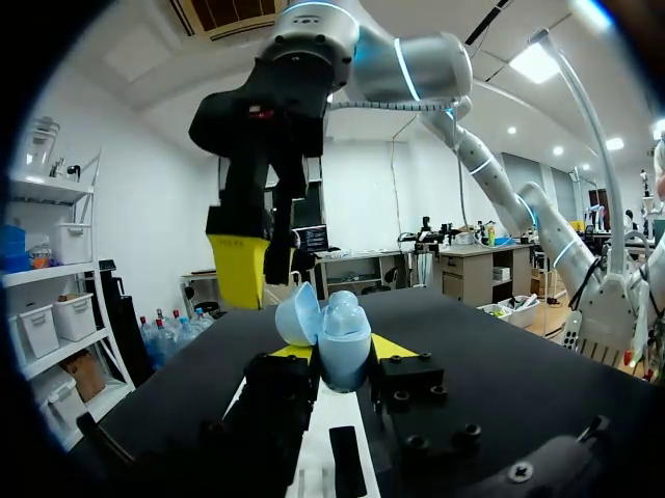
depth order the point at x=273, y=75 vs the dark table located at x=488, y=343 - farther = dark table located at x=488, y=343
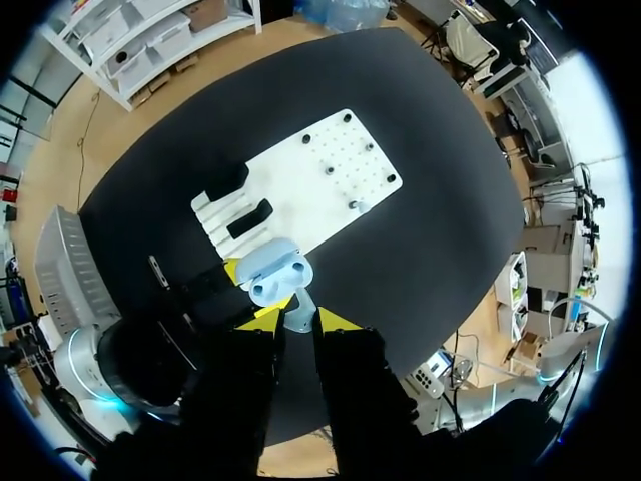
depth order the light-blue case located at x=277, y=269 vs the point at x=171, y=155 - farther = point at x=171, y=155
